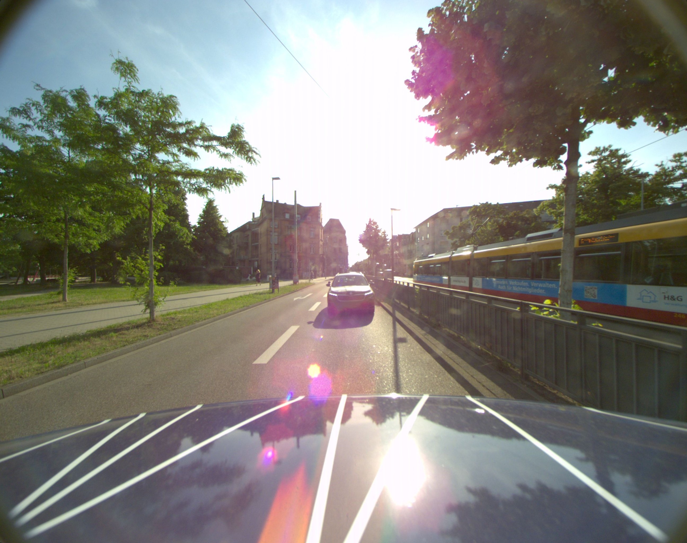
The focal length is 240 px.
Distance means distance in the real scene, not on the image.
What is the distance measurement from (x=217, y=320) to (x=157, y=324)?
172 centimetres

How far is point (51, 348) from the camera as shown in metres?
5.17

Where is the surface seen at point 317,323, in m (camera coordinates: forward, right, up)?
(8.24, -0.92, -1.66)

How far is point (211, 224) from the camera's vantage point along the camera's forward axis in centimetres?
3406

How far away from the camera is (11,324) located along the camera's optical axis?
23.8ft

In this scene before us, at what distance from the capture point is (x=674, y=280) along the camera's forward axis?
6.18 m

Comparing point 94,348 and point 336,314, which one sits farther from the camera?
point 336,314

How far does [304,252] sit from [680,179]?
4919 cm

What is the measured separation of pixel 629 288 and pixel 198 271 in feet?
119

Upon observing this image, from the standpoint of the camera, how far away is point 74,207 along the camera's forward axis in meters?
5.11

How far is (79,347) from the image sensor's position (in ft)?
17.5

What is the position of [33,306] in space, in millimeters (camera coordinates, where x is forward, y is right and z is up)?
(10765, -13883, -1430)

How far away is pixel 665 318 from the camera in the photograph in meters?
6.25

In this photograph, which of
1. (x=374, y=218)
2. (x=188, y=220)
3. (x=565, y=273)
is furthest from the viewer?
(x=188, y=220)

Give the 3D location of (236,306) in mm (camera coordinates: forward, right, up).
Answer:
(11704, -5260, -1551)

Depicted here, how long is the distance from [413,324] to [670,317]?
641 cm

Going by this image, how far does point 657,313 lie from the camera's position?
6.42 metres

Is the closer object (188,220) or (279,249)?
(188,220)

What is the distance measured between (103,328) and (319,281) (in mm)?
33678

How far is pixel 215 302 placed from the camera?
1279cm

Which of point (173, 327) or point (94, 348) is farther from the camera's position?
point (173, 327)

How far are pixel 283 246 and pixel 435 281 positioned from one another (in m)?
37.1

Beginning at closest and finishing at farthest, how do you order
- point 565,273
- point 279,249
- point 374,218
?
point 565,273 → point 374,218 → point 279,249
